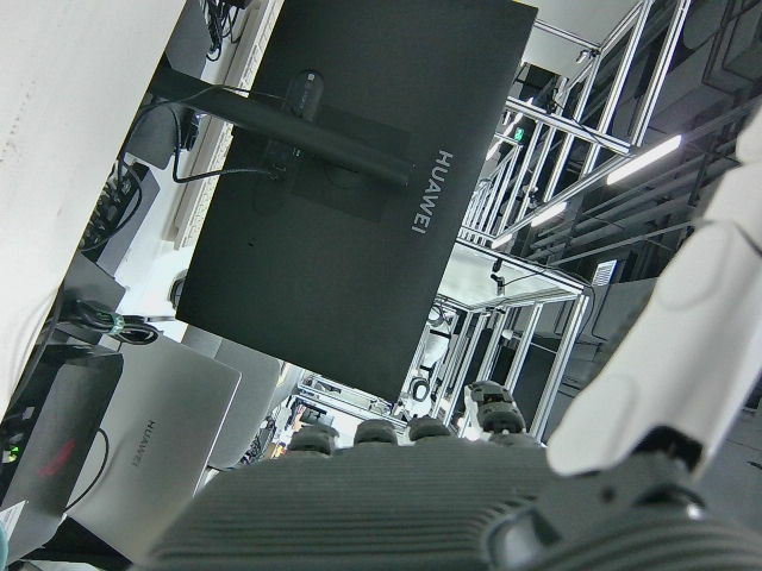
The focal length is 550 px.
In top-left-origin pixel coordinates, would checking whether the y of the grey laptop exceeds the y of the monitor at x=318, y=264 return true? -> Yes
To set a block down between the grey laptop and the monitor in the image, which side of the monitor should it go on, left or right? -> Left
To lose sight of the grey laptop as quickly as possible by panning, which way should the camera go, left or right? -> Right
